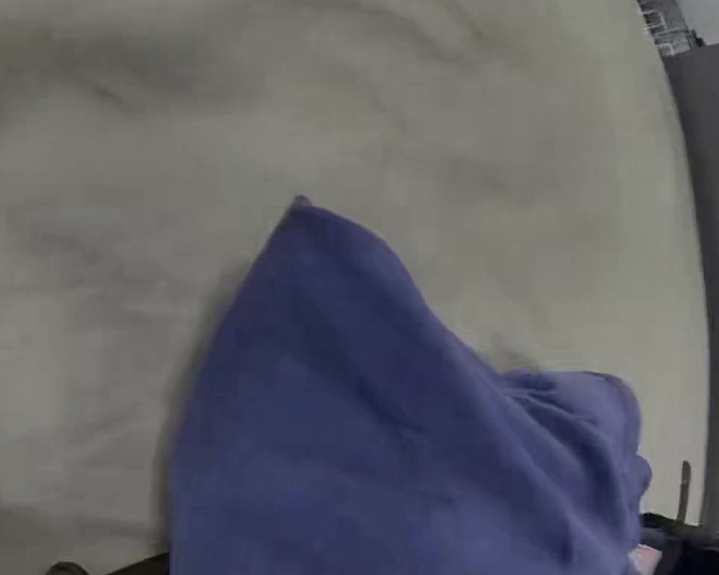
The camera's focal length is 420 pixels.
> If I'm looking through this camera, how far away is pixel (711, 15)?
4.461 m
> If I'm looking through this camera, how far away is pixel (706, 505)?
0.621 m
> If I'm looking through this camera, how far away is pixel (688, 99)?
0.941 m
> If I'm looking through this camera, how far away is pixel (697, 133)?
0.898 m
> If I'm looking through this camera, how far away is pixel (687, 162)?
0.899 m
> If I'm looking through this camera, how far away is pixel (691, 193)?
0.869 m
